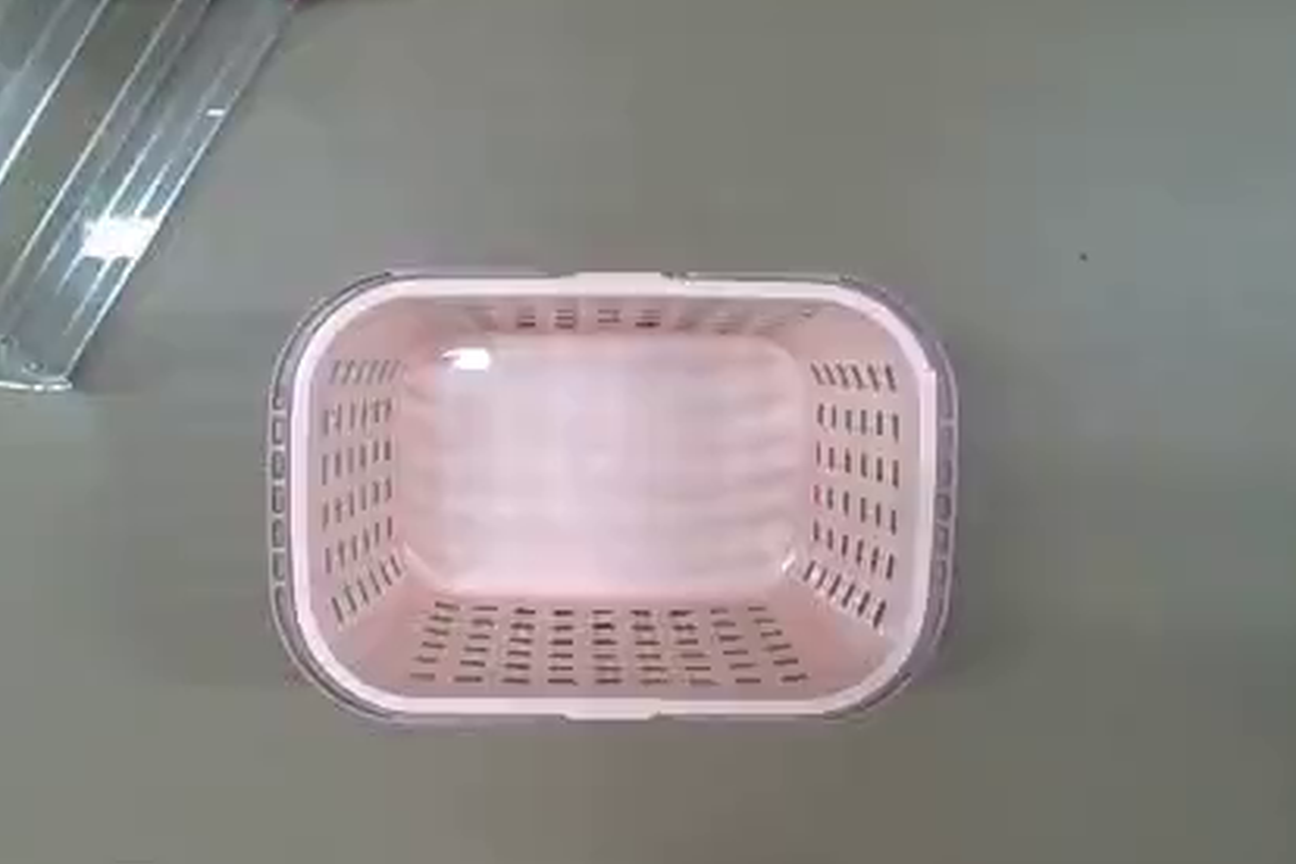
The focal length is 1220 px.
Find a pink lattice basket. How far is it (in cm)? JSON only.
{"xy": [615, 662], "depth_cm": 60.9}
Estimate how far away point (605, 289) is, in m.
0.53
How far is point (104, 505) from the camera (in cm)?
70.5
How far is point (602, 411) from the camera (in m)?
0.70
